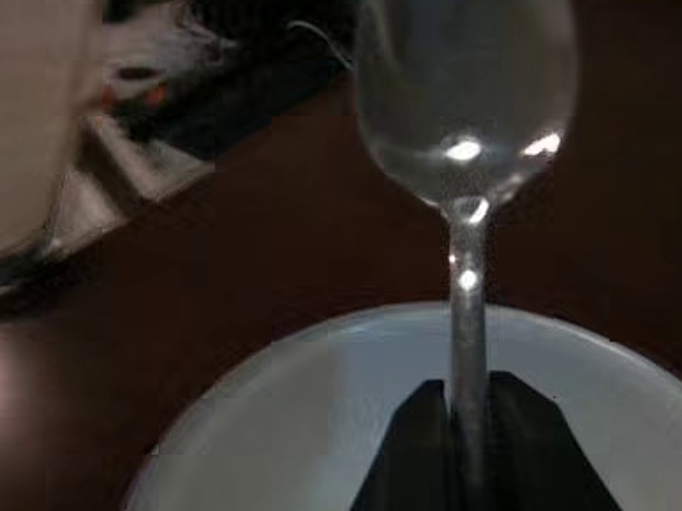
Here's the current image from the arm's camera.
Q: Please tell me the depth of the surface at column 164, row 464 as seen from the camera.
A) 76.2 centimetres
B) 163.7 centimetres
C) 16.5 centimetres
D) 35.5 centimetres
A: C) 16.5 centimetres
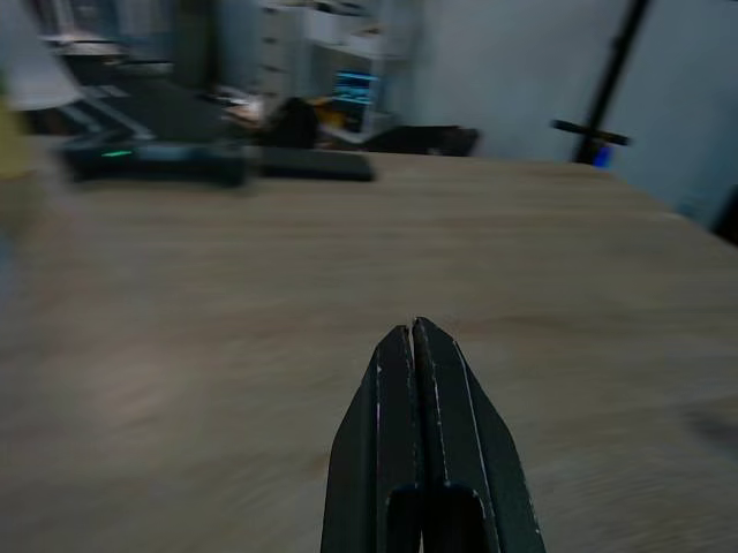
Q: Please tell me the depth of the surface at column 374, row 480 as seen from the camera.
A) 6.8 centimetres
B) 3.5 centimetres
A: A) 6.8 centimetres
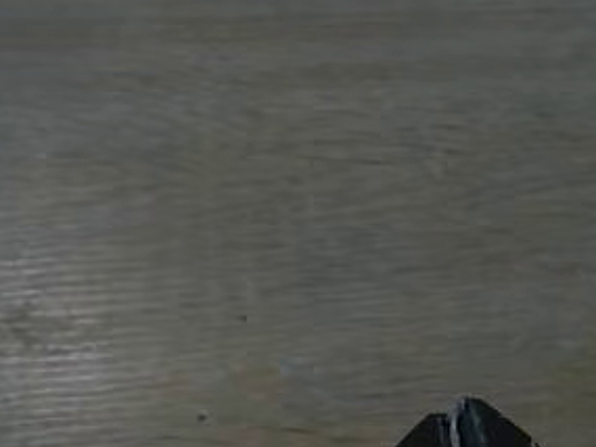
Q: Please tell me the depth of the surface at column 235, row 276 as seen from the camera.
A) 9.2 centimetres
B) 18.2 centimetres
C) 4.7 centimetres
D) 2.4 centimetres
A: B) 18.2 centimetres
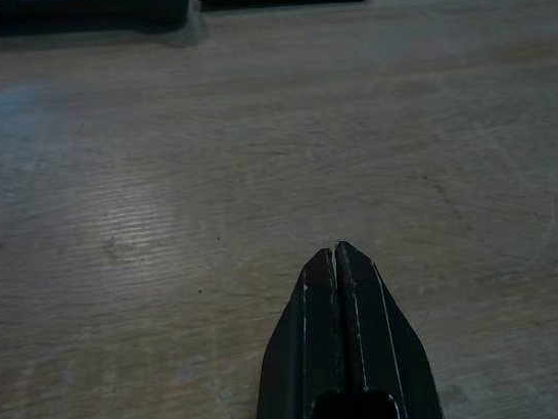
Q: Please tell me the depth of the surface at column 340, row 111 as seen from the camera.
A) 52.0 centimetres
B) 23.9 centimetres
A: B) 23.9 centimetres
